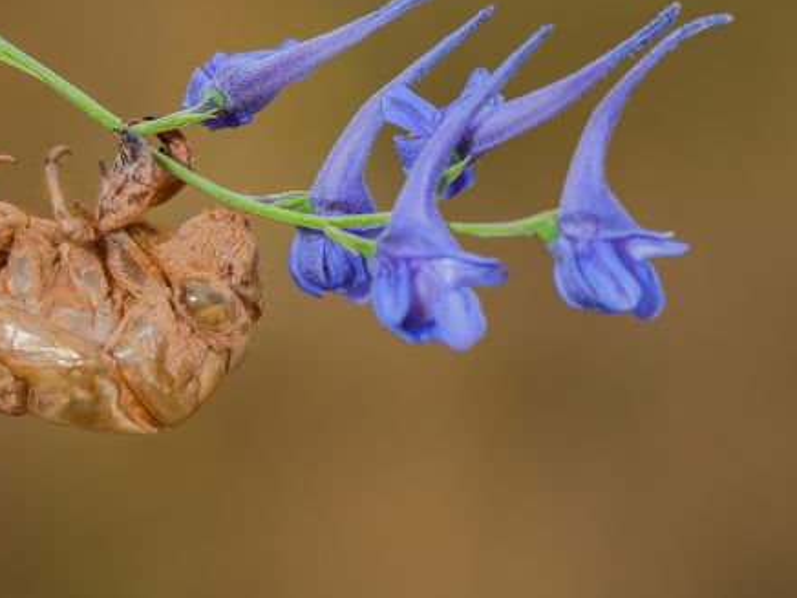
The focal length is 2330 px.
Longest side of the purple flower at pixel x=430, y=245 — how long? About 0.017 m.
Which is closer to where the photo was taken from, the purple flower at pixel x=430, y=245 or the translucent brown exoskeleton? The purple flower.
